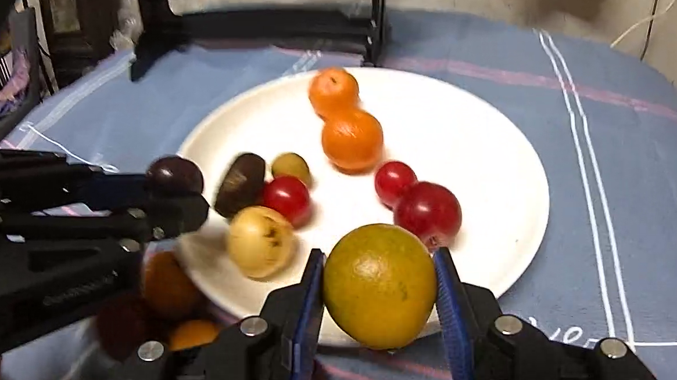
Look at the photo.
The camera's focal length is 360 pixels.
1. Determine whether the orange fruit located at <353, 136> is narrower than 2 centimetres. Reply YES or NO.
NO.
2. Who is nearer to the camera, the small yellow fruit located at <259, 243> or the orange fruit located at <353, 136>?
small yellow fruit
3. how far apart the white plate located at <456, 141> and the orange fruit located at <353, 136>
(in centimetres) A rough figure will do. Digits only.
9
4. What's the camera's distance to the white plate in centimetres? A rough figure will do. Digits only.
28
